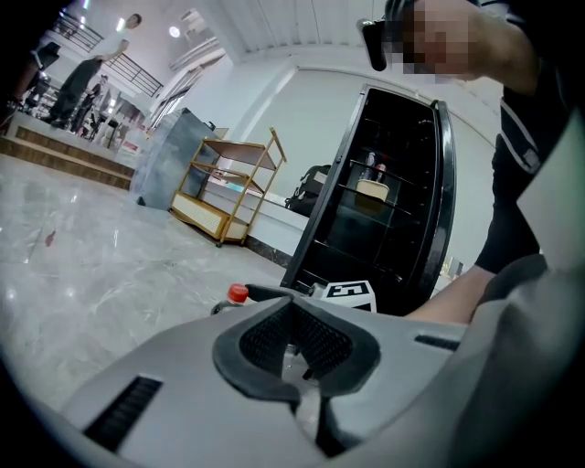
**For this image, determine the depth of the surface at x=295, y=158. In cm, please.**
Estimated at 123.1 centimeters.

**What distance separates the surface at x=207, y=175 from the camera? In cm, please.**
About 119.2 centimeters.

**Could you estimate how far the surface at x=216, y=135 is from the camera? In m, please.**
Maybe 1.052 meters.

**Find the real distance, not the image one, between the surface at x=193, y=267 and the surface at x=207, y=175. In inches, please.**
It's about 43.8 inches.

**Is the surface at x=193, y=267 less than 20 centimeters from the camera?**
No

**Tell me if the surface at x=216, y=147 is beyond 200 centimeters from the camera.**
No

